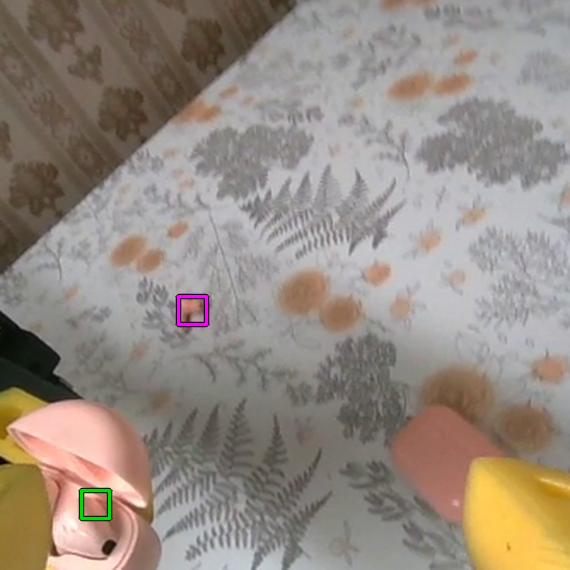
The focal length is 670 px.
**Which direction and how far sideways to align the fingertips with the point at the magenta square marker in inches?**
Just about 1.7 inches left.

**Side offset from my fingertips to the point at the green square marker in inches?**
Should be 1.6 inches left.

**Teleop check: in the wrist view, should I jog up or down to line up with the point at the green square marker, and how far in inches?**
About 2.4 inches down.

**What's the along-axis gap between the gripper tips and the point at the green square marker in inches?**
2.2 inches in the pointing direction.

